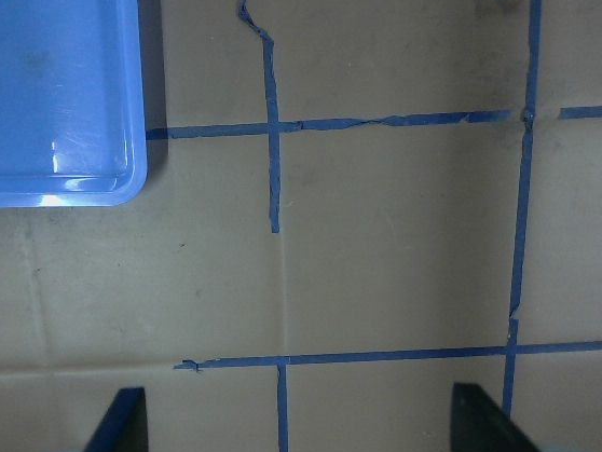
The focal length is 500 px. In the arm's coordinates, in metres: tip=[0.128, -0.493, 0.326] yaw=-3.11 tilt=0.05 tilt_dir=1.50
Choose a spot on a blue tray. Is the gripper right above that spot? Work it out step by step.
Blue tray: at (27, 110)
Spot straight below the gripper: (273, 219)
Error right in the image: about -0.228 m
Error up in the image: about 0.107 m
Image right, in the arm's axes = (cos(yaw), sin(yaw)) = (cos(-3.11), sin(-3.11)) = (-1.000, -0.032)
Image up, in the arm's axes = (-sin(yaw), cos(yaw)) = (0.032, -1.000)
Move = error right * image right + error up * image up = -0.228 * (-1.000, -0.032) + 0.107 * (0.032, -1.000) = (0.231, -0.100) m
New position = tip + move = (0.128, -0.493) + (0.231, -0.100) = (0.359, -0.593) m
Distance to move = sqrt(0.231^2 + (-0.100)^2) = 0.252 m
Lined up (within 0.02 m)? 0.252 >= 0.02, so no
